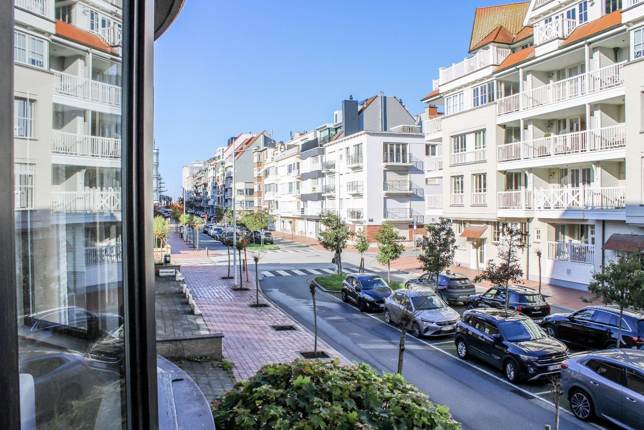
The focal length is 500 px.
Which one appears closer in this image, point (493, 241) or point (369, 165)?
point (493, 241)

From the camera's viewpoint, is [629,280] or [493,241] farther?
[493,241]

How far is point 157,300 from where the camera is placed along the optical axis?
64.5ft

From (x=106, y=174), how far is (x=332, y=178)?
187 ft

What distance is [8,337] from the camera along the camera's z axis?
136 centimetres

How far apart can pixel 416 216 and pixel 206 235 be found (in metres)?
38.6

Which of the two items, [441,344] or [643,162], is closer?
[441,344]

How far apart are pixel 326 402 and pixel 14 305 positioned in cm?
258

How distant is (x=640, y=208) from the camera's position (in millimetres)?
21000

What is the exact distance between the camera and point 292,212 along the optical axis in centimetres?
7300

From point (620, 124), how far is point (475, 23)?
48.9ft

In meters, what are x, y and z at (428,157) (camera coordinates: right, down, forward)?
(7.97, -4.26, 37.25)

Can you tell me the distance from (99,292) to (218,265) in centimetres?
3624

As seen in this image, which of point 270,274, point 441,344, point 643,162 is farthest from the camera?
point 270,274

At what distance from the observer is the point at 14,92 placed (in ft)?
4.63

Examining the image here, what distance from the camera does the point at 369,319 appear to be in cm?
2009

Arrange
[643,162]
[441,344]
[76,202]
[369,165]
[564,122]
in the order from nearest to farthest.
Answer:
[76,202], [441,344], [643,162], [564,122], [369,165]

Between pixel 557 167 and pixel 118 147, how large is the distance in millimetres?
28405

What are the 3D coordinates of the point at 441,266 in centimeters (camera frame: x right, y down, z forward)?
(538, 234, 2247)

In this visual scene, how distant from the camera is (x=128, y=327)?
2.03 m

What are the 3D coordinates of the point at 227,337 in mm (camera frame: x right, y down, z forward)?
(-3045, 3930, 16094)

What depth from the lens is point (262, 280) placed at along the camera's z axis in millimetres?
30469

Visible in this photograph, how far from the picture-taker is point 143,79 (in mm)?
2037
